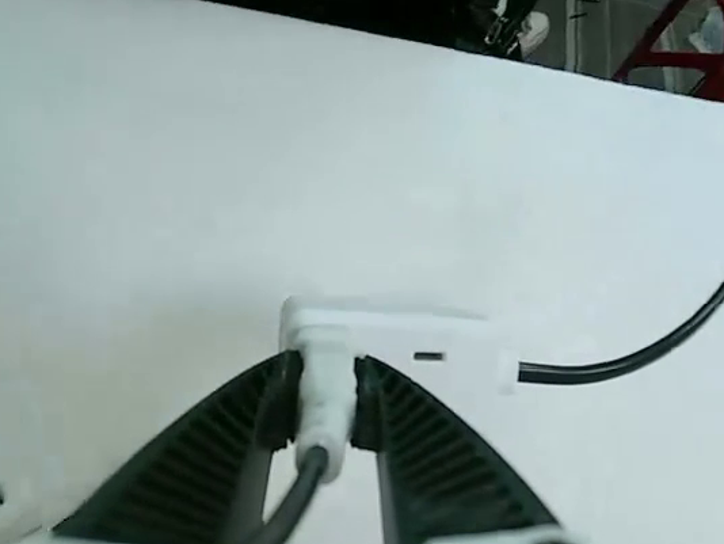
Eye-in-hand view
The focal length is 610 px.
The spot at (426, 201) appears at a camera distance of 27.7 centimetres.
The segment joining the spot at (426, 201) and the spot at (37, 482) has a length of 18.5 centimetres.
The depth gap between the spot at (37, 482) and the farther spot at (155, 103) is 9.5 centimetres.
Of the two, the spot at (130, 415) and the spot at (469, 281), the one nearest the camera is the spot at (130, 415).
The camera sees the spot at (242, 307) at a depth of 24.4 centimetres.
